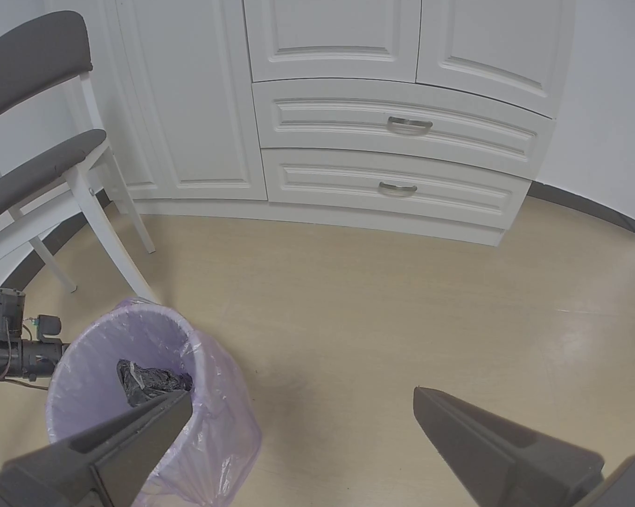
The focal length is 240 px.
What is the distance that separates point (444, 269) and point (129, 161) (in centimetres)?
114.7

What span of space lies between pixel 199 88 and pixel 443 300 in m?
0.860

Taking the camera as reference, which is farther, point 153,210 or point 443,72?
point 153,210

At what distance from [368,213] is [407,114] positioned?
317mm

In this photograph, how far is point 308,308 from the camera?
1.839 ft

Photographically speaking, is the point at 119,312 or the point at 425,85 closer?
the point at 119,312

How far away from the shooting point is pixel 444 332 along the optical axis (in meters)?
0.501

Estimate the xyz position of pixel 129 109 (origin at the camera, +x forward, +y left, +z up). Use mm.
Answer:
(596, 605, 492)

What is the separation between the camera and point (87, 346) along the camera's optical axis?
0.227m

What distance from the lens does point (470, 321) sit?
522 millimetres

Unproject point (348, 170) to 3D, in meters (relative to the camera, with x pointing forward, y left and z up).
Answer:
(0.668, -0.090, 0.234)

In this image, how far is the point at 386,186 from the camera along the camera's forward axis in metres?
0.677

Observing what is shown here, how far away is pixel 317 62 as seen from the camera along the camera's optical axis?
490 millimetres

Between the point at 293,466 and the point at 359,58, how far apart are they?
0.825 meters

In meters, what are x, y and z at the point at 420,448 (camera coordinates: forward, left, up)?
(0.324, -0.186, -0.331)

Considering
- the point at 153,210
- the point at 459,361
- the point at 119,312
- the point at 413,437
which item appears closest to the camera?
the point at 119,312

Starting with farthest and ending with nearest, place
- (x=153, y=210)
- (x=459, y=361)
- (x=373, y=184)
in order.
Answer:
(x=153, y=210) > (x=373, y=184) > (x=459, y=361)

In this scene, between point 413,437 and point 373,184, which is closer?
point 413,437

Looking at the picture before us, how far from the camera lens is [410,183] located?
65.5 cm

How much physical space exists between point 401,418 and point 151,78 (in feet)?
3.452

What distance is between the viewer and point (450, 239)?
75.8cm

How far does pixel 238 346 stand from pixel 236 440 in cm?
29.8

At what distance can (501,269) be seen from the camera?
2.149 feet
